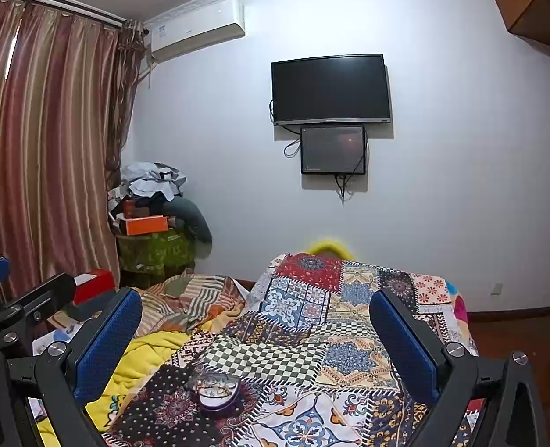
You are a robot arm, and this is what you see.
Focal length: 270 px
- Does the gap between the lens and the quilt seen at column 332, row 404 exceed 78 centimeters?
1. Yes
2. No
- 2.
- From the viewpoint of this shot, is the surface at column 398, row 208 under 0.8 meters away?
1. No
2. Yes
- 1.
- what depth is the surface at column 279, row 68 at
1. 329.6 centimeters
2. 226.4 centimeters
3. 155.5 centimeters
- 3.
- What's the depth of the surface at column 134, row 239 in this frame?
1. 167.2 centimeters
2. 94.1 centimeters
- 1.
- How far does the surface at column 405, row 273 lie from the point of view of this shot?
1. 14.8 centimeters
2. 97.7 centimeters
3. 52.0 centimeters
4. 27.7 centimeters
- 2.
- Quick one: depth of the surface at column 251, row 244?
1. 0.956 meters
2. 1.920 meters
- 2.
